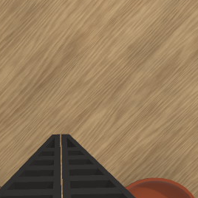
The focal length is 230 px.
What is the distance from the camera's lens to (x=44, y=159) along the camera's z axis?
0.319ft

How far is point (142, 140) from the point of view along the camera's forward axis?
0.251m

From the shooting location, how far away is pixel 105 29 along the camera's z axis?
23.1 cm

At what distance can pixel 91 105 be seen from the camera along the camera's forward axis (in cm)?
23.9
